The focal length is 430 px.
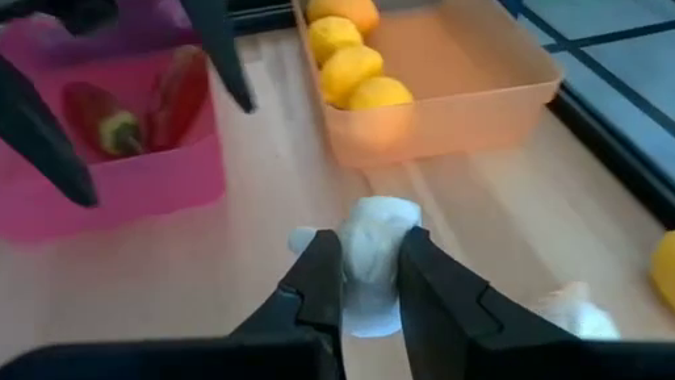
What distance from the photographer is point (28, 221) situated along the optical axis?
286 mm

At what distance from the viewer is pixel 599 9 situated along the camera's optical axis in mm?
2114

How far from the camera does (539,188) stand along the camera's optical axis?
1.098 ft

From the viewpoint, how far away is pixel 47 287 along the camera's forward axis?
0.287 meters

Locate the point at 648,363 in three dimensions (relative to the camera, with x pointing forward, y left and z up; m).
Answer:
(0.036, -0.026, -0.014)

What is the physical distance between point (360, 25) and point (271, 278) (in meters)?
0.284

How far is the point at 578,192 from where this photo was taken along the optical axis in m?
0.331

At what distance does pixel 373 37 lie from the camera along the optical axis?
475 millimetres

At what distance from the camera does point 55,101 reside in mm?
410

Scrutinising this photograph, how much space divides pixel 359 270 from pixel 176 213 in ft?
0.855

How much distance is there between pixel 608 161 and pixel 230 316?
0.311 meters

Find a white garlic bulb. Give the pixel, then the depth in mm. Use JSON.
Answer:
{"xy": [374, 246], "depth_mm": 99}

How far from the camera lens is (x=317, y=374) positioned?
1.46 inches

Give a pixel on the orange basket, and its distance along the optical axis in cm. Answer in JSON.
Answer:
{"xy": [486, 70], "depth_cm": 42.1}

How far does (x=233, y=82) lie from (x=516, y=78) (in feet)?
1.056

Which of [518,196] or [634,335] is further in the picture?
[518,196]

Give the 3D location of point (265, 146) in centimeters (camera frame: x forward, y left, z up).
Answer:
(37.1, 6.2, 3.8)

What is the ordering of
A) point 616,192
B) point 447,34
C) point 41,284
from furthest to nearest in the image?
point 447,34 > point 616,192 > point 41,284

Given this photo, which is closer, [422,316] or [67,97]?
[422,316]
